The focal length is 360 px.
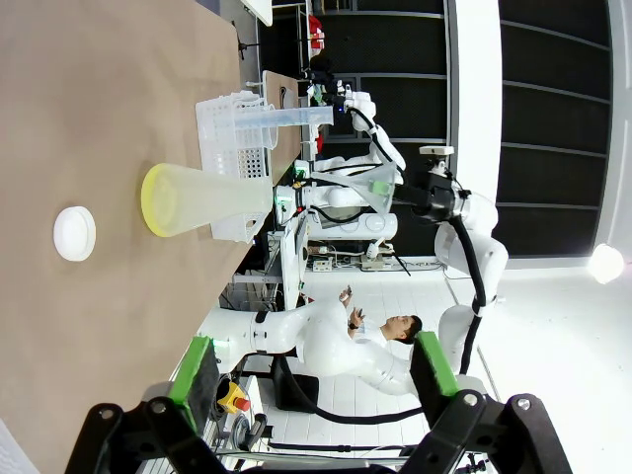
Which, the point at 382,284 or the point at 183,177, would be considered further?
the point at 382,284

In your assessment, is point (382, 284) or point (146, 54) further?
point (382, 284)

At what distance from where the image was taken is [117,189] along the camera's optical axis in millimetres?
372

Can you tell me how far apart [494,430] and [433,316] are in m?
4.312

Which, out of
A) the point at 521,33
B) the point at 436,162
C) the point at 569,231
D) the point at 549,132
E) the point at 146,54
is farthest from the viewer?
the point at 569,231

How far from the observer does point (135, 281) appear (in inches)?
16.24

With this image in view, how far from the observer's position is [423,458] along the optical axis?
0.258 feet

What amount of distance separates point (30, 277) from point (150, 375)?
24.8cm

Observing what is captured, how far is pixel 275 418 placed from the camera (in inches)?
113.36

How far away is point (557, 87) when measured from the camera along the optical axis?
374.9 cm

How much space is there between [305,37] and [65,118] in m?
4.112

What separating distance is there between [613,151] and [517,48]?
227.7 cm

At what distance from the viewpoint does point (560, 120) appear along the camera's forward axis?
3.948 metres

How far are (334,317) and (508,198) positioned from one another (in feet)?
15.063

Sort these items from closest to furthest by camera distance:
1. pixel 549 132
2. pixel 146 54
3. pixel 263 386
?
pixel 146 54 < pixel 263 386 < pixel 549 132

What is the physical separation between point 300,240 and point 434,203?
78.19 inches

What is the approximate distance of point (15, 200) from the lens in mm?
217

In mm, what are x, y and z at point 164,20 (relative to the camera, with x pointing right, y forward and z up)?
(-231, 439, 343)

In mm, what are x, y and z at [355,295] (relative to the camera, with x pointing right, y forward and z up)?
(530, 4557, -673)

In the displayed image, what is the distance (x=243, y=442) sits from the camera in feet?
3.302

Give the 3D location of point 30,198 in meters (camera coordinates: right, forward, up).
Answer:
(-0.244, 0.235, 0.038)

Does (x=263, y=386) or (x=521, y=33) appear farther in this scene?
(x=521, y=33)

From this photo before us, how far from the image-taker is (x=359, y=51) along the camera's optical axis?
396.8cm
